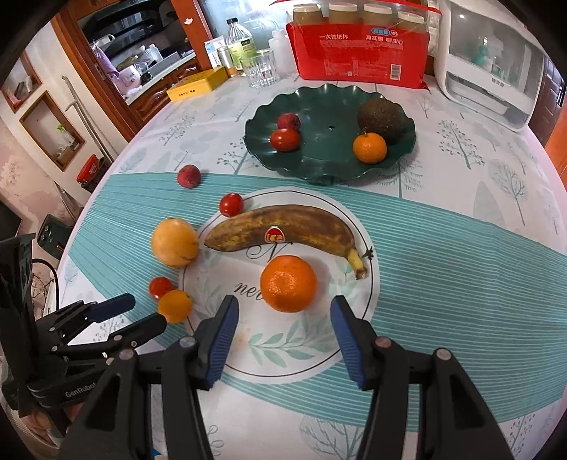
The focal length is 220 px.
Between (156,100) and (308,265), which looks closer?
(308,265)

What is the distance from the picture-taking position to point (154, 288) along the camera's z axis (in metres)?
0.19

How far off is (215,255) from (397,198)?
207mm

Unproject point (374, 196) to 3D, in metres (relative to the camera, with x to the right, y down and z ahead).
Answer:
(0.098, -0.051, 0.218)

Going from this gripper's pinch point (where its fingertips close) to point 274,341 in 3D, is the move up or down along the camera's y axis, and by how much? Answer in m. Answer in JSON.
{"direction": "down", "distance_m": 0.048}

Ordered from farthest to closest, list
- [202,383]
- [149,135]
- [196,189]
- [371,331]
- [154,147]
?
[149,135]
[154,147]
[196,189]
[371,331]
[202,383]

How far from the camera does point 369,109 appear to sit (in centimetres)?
20.7

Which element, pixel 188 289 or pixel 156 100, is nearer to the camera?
pixel 188 289

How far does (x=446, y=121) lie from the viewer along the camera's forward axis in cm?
25.6

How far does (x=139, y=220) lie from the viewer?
0.923 ft

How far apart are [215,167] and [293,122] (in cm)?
12.8

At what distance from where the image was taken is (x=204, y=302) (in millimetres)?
202

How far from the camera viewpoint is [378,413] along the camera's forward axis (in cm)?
4.4

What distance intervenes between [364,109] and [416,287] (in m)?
0.21

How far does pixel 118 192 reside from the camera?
0.34 metres

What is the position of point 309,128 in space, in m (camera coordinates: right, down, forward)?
(0.036, -0.165, 0.280)

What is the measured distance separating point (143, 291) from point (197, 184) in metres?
0.16

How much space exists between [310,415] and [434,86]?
2.098 ft

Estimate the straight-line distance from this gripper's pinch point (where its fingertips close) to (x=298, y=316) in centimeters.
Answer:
5.8

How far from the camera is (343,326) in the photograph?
3.74 inches

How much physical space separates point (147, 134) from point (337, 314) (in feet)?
2.00

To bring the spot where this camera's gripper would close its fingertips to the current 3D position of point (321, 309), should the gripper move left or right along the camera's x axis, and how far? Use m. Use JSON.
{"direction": "right", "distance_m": 0.031}

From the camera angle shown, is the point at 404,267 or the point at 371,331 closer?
the point at 371,331

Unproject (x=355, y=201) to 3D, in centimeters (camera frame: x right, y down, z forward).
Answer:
(7.6, -4.4, 21.9)

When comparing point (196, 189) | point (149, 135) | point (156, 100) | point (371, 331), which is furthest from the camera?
point (156, 100)

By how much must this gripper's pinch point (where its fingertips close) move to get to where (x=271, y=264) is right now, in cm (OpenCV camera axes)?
(-1.1, -2.0, 4.2)

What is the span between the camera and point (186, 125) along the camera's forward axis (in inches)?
15.36
